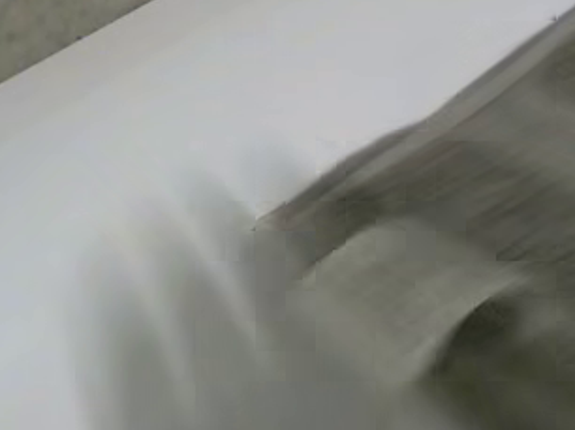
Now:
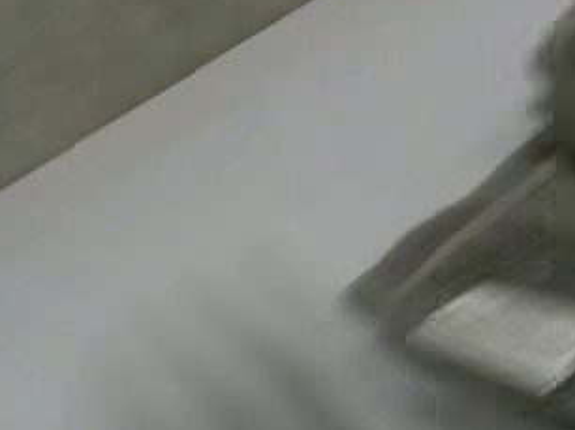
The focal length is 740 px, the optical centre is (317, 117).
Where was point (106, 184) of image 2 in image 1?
[243, 4]
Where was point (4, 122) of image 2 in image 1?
out of view
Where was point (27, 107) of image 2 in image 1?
out of view
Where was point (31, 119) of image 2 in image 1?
out of view
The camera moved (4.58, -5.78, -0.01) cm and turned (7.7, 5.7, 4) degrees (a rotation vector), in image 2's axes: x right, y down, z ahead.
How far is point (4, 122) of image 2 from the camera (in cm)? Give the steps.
Same point in image 1: out of view, so can't triangulate
Depth by eye ~ 63.5 cm
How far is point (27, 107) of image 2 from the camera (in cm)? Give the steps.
Same point in image 1: out of view, so can't triangulate
Depth by eye ~ 64.3 cm
